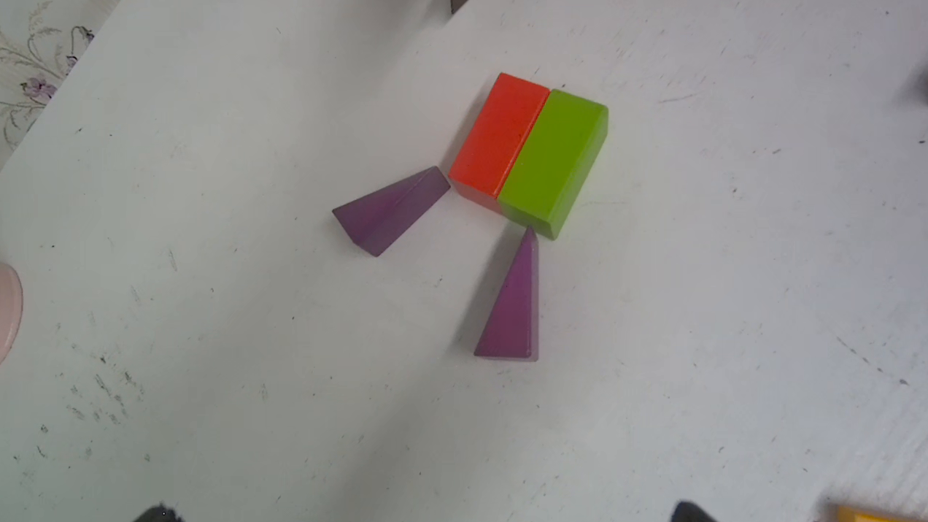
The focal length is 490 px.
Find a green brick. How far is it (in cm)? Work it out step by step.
Position in the image: (554, 162)
Edge pixels: (524, 224), (584, 99)
Span in pixels = √((584 - 524)² + (224 - 99)²) = 139 px
Actual span ≈ 6.3 cm
Depth = focal length · actual span / span in pixels = 490 · 6.3 / 139 = 22.2 cm
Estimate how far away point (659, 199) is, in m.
0.243
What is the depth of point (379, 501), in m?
0.255
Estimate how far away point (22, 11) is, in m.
0.413
